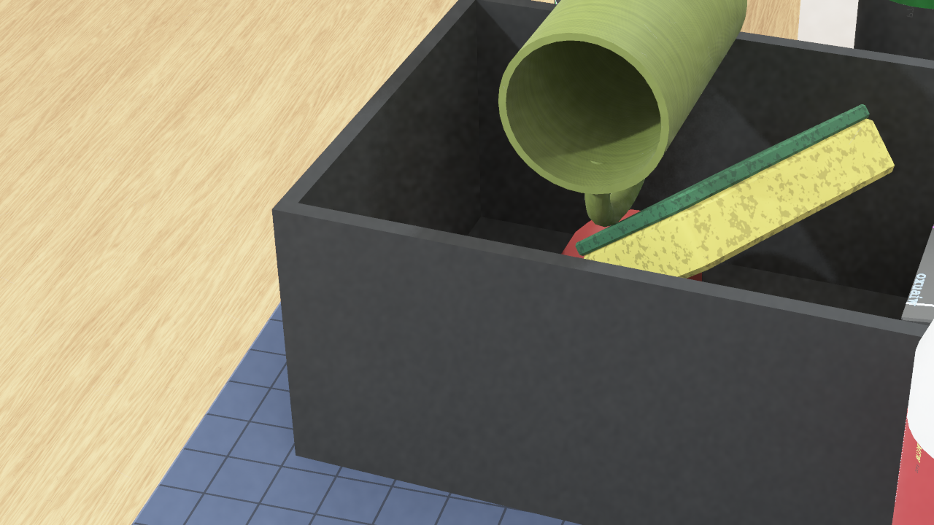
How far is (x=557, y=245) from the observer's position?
898 mm

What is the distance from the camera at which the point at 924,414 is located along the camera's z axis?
58.6 cm

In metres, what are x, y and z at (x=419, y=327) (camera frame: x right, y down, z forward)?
(-0.018, 0.024, 0.714)

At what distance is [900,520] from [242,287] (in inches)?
71.66

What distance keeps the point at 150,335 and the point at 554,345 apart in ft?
5.464

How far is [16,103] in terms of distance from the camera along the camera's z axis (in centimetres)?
280.7

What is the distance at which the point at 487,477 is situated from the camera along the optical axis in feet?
2.436

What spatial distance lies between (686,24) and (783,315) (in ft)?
0.417

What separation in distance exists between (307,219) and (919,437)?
243 millimetres

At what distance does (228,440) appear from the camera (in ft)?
2.578

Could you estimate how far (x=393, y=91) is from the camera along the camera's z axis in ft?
2.575

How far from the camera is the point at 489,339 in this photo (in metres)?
0.704

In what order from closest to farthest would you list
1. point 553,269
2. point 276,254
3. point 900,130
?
1. point 553,269
2. point 276,254
3. point 900,130

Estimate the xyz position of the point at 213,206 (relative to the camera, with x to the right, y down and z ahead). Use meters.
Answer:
(-0.343, -0.076, 2.550)

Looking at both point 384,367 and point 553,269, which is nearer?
point 553,269

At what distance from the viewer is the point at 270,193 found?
2575mm

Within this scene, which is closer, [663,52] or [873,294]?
[663,52]
